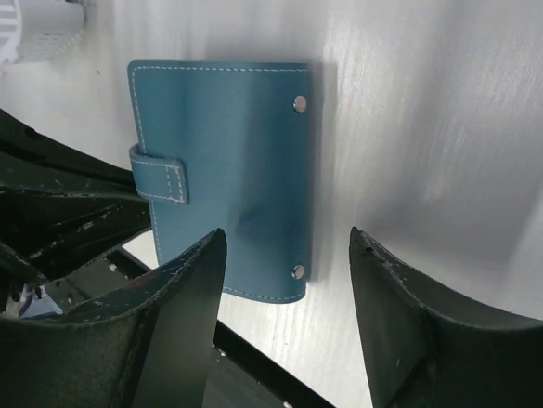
With respect to the gripper tips, the lateral displacement of the small teal folding card holder at (219, 154) is 1.1 inches left.
Ignoring sideways offset, the small teal folding card holder at (219, 154) is ahead of the fingertips along the tool axis by 1.1 inches.
